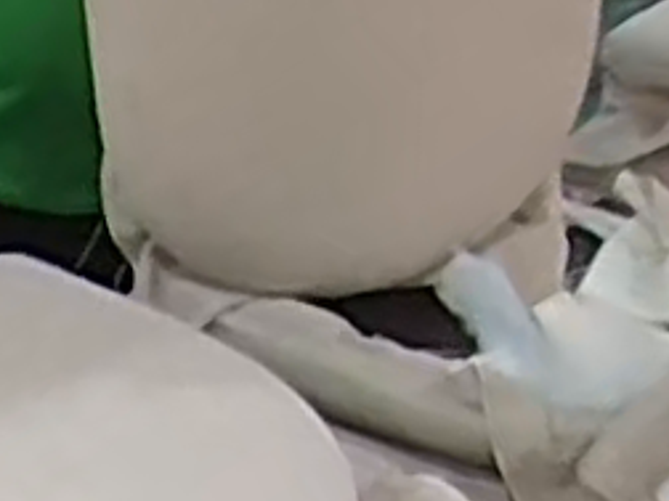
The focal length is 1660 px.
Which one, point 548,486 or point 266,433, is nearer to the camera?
point 266,433

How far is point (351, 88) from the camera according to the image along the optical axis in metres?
1.510

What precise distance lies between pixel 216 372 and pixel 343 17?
0.437 meters

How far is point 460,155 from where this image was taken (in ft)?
5.029

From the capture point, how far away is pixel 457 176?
1.539 metres

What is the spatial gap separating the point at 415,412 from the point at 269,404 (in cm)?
21.9

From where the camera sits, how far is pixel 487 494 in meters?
1.340

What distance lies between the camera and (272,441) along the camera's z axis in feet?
3.608

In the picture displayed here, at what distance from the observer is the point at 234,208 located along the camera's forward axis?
1.517 m

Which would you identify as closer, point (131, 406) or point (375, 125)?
point (131, 406)

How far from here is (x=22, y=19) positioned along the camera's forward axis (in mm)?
1522

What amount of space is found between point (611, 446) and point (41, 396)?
0.421 m

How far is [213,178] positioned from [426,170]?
0.644 feet

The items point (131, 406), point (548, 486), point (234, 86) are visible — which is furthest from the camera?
point (234, 86)

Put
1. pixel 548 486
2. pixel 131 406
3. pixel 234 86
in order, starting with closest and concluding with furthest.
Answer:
pixel 131 406
pixel 548 486
pixel 234 86

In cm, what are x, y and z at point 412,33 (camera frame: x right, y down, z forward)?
(7.0, -19.5, 148.3)

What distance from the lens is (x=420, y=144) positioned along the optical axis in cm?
153.0

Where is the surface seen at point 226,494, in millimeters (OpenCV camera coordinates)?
(-68, 153, 1042)

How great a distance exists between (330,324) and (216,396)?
0.950 feet

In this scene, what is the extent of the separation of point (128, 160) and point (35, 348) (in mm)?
333

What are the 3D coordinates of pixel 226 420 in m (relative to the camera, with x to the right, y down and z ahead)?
(-0.072, 0.114, 1.111)

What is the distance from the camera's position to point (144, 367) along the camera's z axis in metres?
1.149
